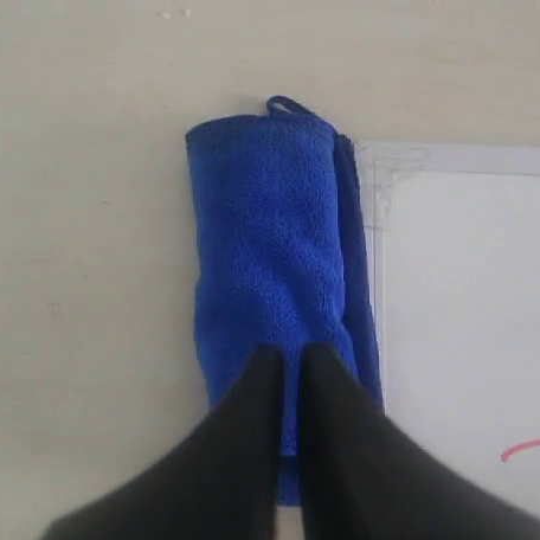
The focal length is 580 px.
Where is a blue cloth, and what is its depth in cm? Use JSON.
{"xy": [281, 283], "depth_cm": 23.6}
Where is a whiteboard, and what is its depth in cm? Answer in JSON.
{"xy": [524, 261], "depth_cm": 28.6}
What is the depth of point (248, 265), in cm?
23.4
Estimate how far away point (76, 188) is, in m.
0.27
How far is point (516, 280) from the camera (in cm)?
28.4
